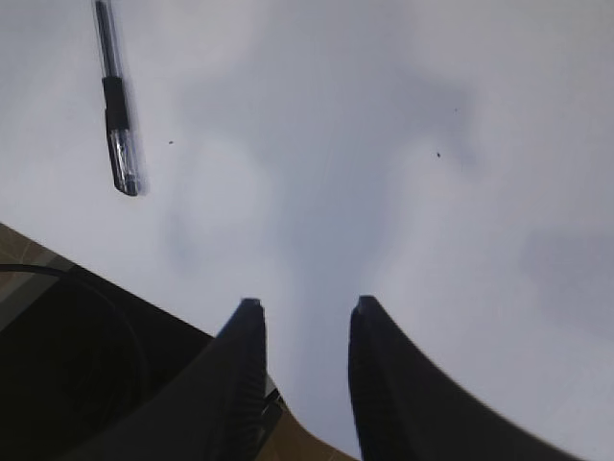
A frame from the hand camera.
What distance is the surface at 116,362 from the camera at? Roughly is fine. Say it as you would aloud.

thirty centimetres

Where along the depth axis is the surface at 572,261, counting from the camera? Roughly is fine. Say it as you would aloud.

twenty-six centimetres

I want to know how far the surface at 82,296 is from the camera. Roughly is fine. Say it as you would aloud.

thirty centimetres

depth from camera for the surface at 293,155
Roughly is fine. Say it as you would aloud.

twenty-seven centimetres

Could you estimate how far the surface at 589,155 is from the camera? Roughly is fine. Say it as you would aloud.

twenty-six centimetres

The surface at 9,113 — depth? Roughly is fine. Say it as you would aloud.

twenty-nine centimetres

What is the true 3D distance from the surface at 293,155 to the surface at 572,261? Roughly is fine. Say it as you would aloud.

seventeen centimetres

